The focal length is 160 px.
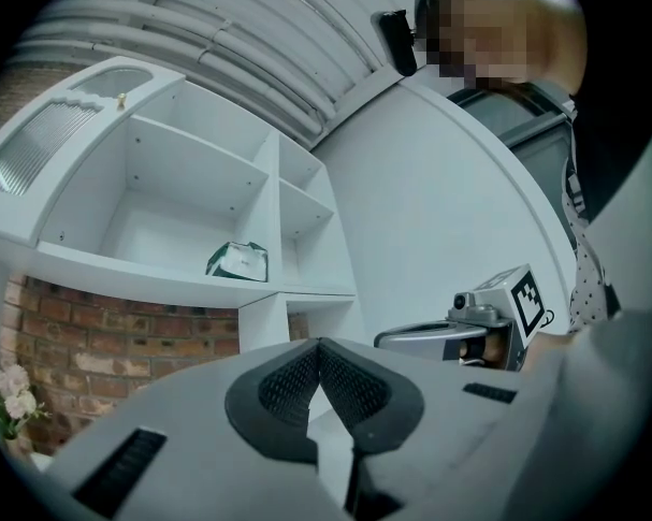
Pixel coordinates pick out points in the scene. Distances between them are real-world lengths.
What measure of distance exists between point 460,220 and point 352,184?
693 millimetres

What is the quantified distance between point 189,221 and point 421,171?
1.061 m

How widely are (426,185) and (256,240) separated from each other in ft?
2.748

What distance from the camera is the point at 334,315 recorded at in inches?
20.91

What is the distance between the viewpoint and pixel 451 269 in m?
0.597

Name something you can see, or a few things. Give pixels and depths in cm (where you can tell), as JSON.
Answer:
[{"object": "upright divider", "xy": [267, 219], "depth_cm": 35.5}, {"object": "white shelf", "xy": [138, 277]}]

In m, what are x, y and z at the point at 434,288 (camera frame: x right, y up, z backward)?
(0.473, -0.121, -0.631)

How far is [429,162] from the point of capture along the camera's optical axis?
714 mm

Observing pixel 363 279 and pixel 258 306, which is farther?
pixel 363 279

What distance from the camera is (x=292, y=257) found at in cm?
69.4

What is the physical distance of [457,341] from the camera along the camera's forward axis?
11.2 centimetres

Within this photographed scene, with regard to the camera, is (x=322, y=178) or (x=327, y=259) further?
(x=322, y=178)

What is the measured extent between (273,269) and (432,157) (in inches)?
38.45

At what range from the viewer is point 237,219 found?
51.0 centimetres

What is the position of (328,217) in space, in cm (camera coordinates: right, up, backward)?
(0.9, 16.9, -62.3)

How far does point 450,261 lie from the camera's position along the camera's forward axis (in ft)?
1.985

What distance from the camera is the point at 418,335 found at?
128 millimetres

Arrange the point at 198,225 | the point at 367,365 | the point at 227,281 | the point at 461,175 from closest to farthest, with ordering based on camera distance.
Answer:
the point at 367,365 → the point at 227,281 → the point at 198,225 → the point at 461,175
